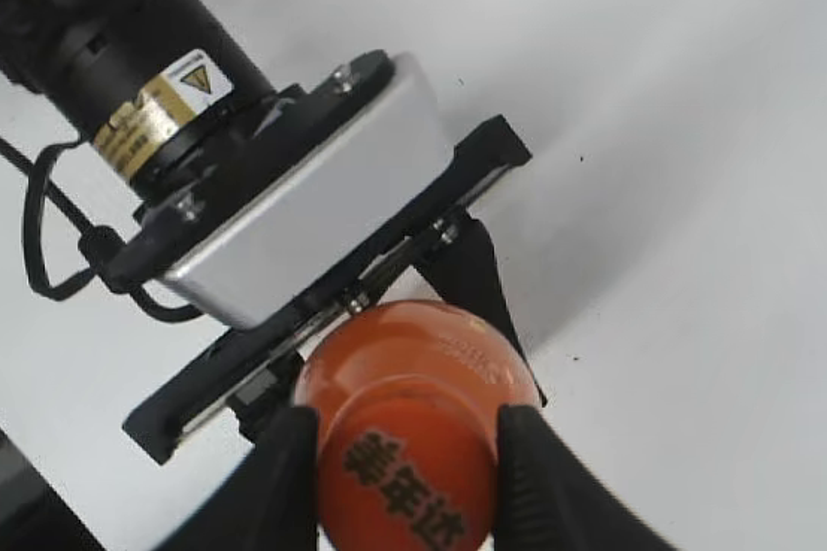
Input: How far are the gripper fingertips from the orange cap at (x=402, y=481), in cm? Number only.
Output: 1.2
